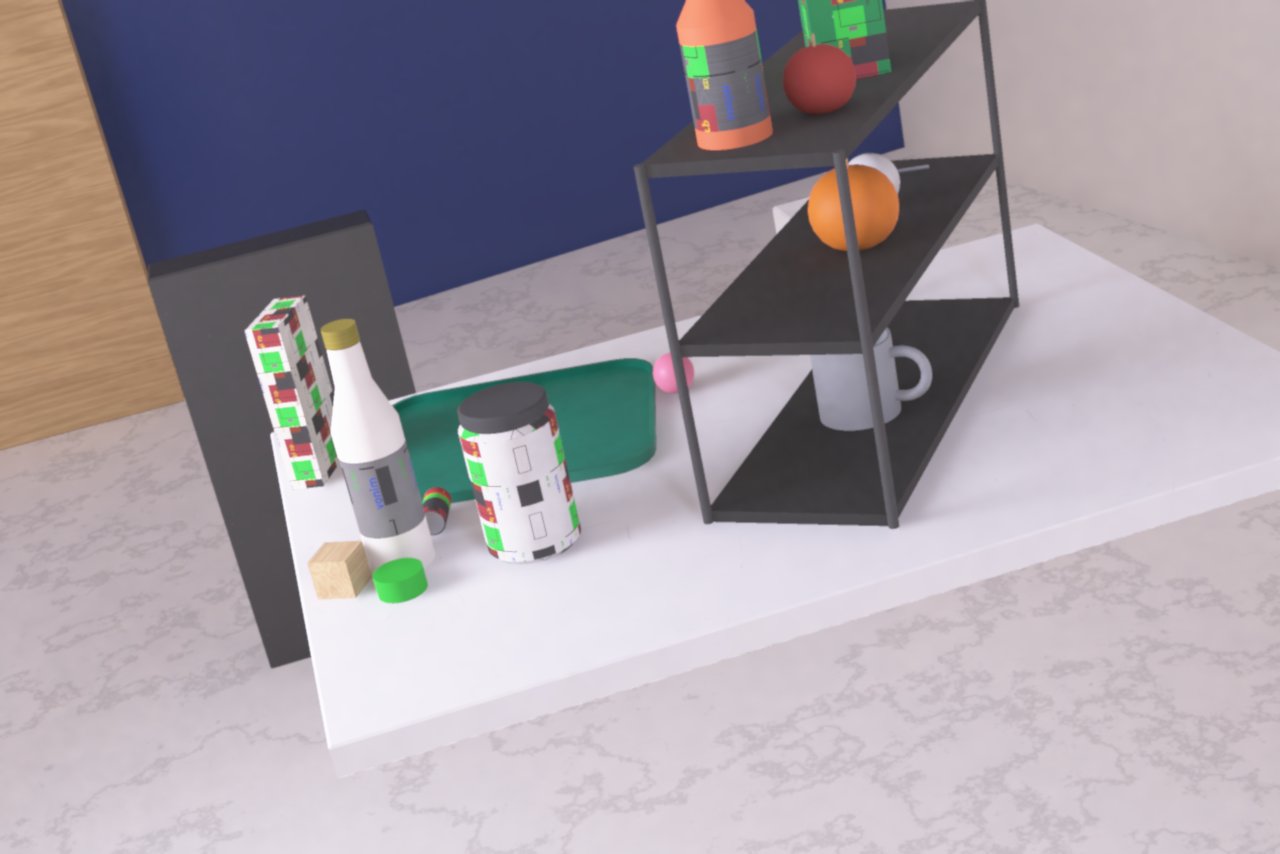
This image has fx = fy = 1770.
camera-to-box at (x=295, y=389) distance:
1.75 m
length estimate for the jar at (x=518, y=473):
0.16 m
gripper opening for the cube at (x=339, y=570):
0.05 m
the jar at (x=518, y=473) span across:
0.08 m
